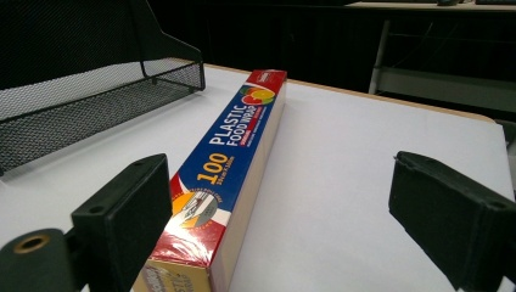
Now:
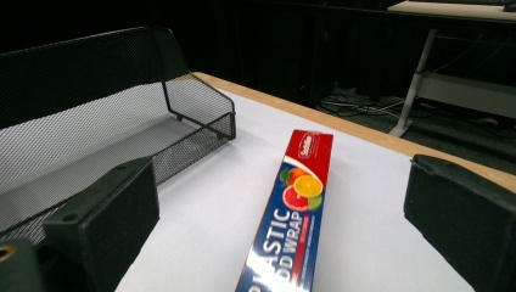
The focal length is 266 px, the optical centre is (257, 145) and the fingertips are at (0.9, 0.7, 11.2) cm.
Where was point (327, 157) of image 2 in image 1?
[280, 82]
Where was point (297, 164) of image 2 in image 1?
[255, 85]
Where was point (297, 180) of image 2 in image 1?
[254, 92]
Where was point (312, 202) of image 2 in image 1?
[264, 101]
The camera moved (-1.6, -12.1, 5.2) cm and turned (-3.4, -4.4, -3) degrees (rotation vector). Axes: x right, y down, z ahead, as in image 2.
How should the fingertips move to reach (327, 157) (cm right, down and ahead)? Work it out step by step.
In image 1: (280, 82)
Lens distortion: small
Without the rotation = (280, 82) rotated by (3.4, 4.4, 3) degrees = (305, 66)
Parallax in y = 66 − 157 = -91 px
Pixels from centre = 66 − 145 = -79 px
Depth = (focal length × move down − pixels from centre × move ahead) ÷ parallax = (266 × (-12.1) − (-79) × 5.2) ÷ (-91) = (-3218.6 − (-410.8)) ÷ (-91) = -2807.8 ÷ (-91) = 30.9 cm
Right of the camera = (x − centre x) × depth ÷ focal length = (327 − 257) × 30.9 ÷ 266 = 8.1 cm
Down from the camera = (y − centre y) × depth ÷ focal length = (157 − 145) × 30.9 ÷ 266 = 1.4 cm
Offset = (right, down, depth) − fingertips = (8.1, 1.4, 30.9) − (0.9, 0.7, 11.2) = (7.2, 0.7, 19.7) cm
If I closed now, would that point be between the fingertips? no
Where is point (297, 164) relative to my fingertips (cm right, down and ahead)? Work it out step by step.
In image 1: (255, 85)
Lens distortion: small
Without the rotation = (255, 85) rotated by (3.4, 4.4, 3) degrees = (279, 68)
Parallax in y = 68 − 164 = -96 px
Pixels from centre = 68 − 145 = -77 px
Depth = (focal length × move down − pixels from centre × move ahead) ÷ parallax = (266 × (-12.1) − (-77) × 5.2) ÷ (-96) = (-3218.6 − (-400.4)) ÷ (-96) = -2818.2 ÷ (-96) = 29.4 cm
Right of the camera = (x − centre x) × depth ÷ focal length = (297 − 257) × 29.4 ÷ 266 = 4.4 cm
Down from the camera = (y − centre y) × depth ÷ focal length = (164 − 145) × 29.4 ÷ 266 = 2.1 cm
Offset = (right, down, depth) − fingertips = (4.4, 2.1, 29.4) − (0.9, 0.7, 11.2) = (3.5, 1.4, 18.2) cm
If I closed now, would that point be between the fingertips? no
